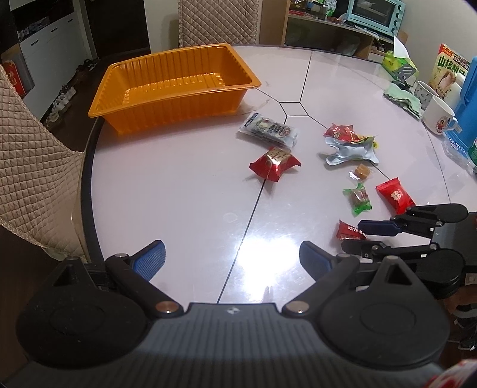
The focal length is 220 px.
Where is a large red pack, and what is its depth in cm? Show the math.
Position in the image: (276, 162)
Edge pixels: (259, 176), (290, 153)
Size in pixels = √((290 − 259)² + (176 − 153)²) = 39 px
Physical size ≈ 5.2 cm
Depth = focal length × physical size ÷ size in pixels = 220 × 5.2 ÷ 39 = 29.3 cm
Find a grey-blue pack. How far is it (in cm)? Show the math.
Position in the image: (269, 129)
Edge pixels: (245, 121), (296, 140)
Size in pixels = √((296 − 245)² + (140 − 121)²) = 54 px
Physical size ≈ 8.3 cm
Depth = focal length × physical size ÷ size in pixels = 220 × 8.3 ÷ 54 = 33.8 cm
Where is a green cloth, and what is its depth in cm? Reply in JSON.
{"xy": [405, 100], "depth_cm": 43.6}
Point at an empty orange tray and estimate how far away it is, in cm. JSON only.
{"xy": [190, 56], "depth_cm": 42.3}
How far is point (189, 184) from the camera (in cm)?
28.9
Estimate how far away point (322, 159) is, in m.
0.324
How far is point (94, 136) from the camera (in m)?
0.345
